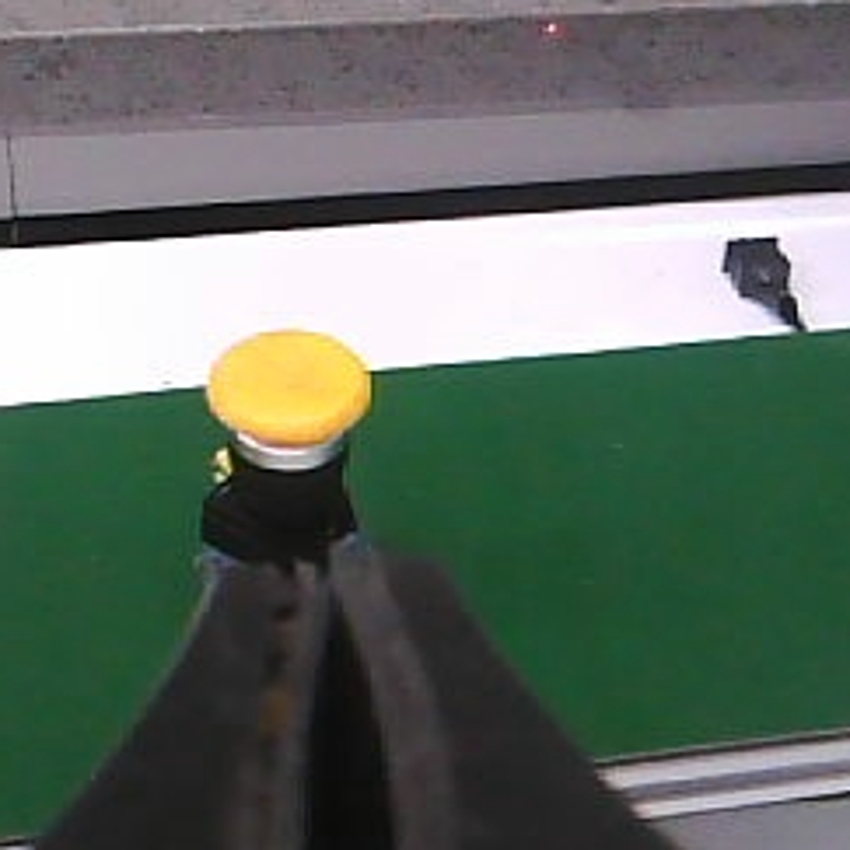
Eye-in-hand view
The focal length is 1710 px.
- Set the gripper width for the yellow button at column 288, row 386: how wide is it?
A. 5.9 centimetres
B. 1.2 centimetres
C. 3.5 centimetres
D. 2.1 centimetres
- C. 3.5 centimetres
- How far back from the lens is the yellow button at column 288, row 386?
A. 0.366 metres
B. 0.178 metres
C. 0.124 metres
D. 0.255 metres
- A. 0.366 metres
